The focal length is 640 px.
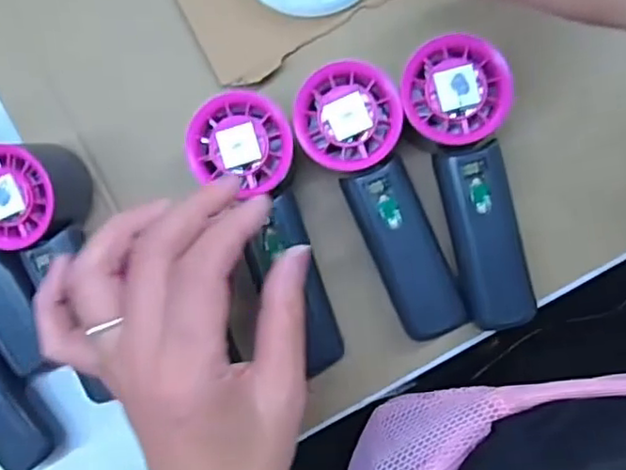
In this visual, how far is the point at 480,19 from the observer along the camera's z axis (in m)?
0.376

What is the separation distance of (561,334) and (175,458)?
0.989 ft

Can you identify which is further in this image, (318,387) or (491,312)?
(318,387)

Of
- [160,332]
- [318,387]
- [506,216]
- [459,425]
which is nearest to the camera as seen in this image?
[160,332]

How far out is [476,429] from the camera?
38.6 centimetres

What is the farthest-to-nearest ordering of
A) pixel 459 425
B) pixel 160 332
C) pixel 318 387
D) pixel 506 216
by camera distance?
pixel 318 387 → pixel 459 425 → pixel 506 216 → pixel 160 332

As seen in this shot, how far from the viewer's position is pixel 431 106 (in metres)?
0.340

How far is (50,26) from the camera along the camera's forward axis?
40.5 centimetres

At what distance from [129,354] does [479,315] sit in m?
0.191

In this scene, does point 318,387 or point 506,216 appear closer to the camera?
point 506,216

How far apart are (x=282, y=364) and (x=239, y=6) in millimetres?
232

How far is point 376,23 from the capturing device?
0.389 meters

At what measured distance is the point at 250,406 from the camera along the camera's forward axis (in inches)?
10.44

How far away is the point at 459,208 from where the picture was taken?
35.0 cm

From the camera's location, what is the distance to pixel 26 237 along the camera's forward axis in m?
0.354

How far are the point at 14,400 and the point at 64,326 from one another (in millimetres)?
139

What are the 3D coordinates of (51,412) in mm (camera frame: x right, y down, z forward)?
(-162, 109, 398)

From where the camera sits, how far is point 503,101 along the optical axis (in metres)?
0.337

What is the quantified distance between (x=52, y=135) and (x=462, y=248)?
0.260 metres

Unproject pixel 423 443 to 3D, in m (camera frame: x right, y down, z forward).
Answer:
(0.068, 0.129, 0.399)

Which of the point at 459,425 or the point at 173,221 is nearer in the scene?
the point at 173,221

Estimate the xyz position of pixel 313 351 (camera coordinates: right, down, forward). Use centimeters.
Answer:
(0.0, 6.6, 36.6)

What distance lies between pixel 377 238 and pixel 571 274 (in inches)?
4.59
